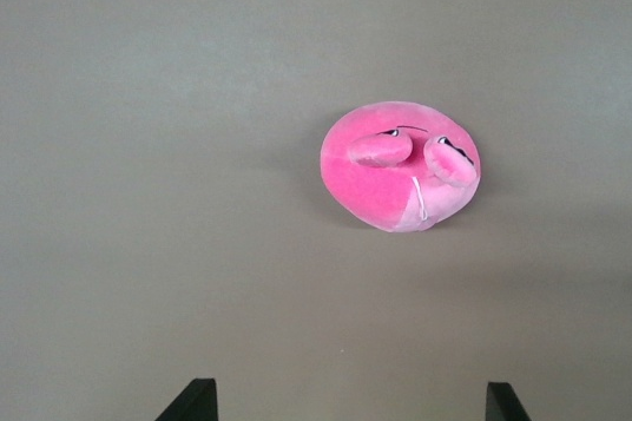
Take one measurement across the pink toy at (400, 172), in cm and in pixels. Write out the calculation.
Physical size ≈ 14.7 cm
Edge pixels: (400, 102), (400, 231)
Size in pixels = 231 - 102 = 129 px
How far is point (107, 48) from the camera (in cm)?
58.5
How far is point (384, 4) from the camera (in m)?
0.563
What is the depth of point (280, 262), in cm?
64.4
